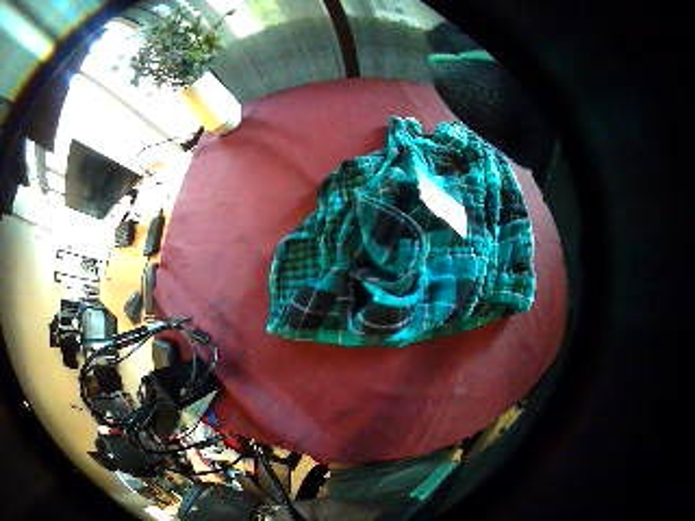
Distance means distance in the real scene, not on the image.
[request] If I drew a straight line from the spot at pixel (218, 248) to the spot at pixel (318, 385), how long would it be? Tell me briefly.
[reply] It comes to 234mm.
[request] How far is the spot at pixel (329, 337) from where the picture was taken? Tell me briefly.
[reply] That's 154mm.
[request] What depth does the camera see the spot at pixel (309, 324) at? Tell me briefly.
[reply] About 150mm from the camera.
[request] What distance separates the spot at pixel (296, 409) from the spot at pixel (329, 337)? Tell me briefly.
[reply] 115mm or so.
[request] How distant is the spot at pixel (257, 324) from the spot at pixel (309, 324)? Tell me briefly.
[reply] My estimate is 84mm.
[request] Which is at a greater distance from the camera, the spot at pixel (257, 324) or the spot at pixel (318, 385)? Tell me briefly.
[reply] The spot at pixel (257, 324) lies farther out.
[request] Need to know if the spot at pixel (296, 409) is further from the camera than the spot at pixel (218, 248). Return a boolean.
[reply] False
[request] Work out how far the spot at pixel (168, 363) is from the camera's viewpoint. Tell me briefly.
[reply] Its depth is about 219mm.
